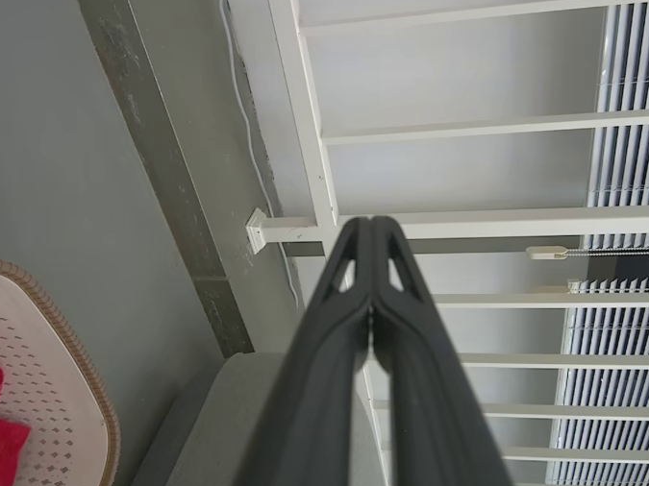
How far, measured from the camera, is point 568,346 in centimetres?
107.7

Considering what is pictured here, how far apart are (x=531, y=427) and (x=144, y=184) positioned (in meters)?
1.143

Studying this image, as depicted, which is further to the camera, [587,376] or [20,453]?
[587,376]

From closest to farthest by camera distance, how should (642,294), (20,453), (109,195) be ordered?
(20,453) < (109,195) < (642,294)

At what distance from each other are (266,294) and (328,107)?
17.47 inches

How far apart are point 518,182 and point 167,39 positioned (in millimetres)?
800

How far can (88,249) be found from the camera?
2.155ft

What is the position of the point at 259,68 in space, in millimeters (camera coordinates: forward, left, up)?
(1006, 142, 380)

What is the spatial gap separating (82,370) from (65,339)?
0.140ft

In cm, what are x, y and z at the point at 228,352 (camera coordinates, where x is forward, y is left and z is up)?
(101.1, 19.8, -22.5)

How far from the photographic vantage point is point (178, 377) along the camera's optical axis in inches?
33.76

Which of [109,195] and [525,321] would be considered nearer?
[109,195]

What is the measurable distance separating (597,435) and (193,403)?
3.432 feet

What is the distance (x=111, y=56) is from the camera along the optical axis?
663 mm

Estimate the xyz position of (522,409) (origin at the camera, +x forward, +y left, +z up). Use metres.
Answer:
(1.176, -0.494, -0.416)

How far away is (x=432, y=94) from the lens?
3.262 ft

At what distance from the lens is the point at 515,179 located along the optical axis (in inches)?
42.04

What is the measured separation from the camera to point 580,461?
1219mm

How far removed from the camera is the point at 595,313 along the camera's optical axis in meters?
1.007

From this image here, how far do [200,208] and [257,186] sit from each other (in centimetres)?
23.7

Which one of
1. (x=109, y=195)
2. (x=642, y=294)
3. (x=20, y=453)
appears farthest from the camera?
(x=642, y=294)

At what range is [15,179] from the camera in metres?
0.548
